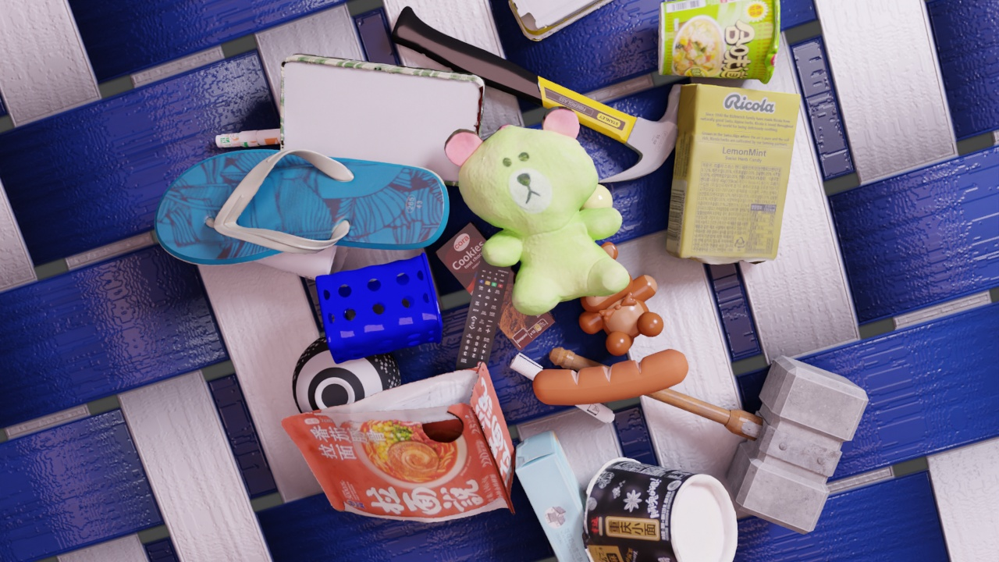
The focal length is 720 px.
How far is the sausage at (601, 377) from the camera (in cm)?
75.3
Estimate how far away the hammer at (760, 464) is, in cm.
78.2
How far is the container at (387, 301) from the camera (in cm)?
74.5
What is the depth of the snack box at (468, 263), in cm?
78.6
